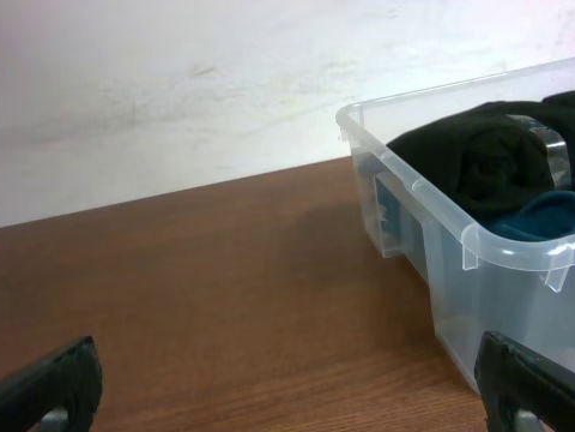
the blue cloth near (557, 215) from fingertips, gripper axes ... right: 0.172 m, then down: 0.036 m, then forward: 0.153 m
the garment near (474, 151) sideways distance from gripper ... right: 0.130 m
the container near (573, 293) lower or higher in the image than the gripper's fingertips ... higher
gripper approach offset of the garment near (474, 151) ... 0.195 m
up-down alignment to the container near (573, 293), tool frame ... down: 0.051 m
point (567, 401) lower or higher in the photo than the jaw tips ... lower
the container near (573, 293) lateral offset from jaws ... right: 0.146 m
